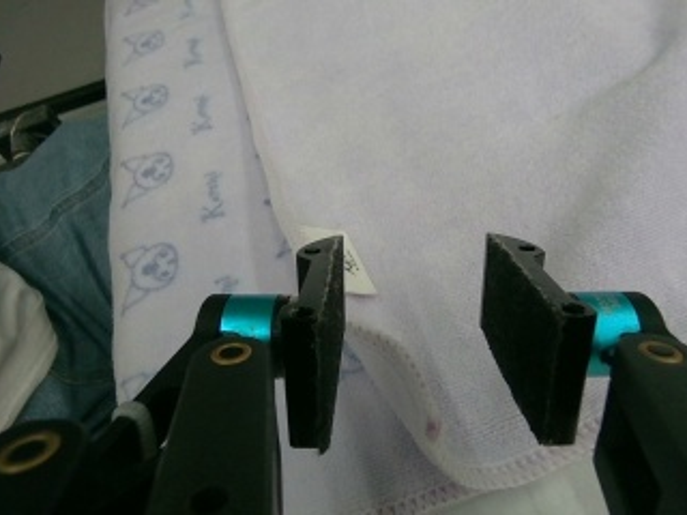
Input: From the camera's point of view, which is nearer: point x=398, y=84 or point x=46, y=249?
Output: Point x=398, y=84 is closer.
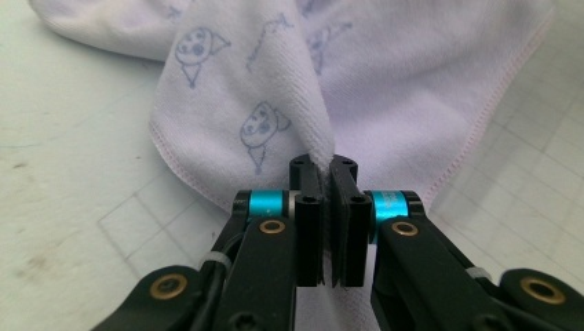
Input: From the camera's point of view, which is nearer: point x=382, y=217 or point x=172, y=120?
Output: Point x=382, y=217 is closer.
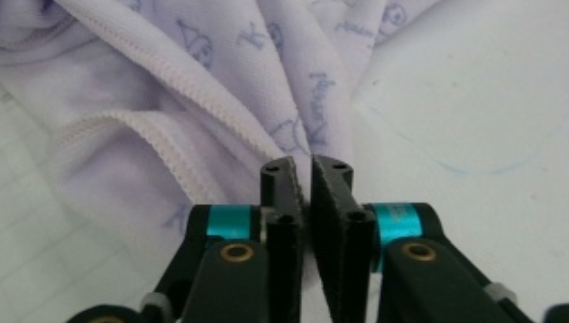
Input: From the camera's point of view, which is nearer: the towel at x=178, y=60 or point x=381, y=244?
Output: Point x=381, y=244 is closer.
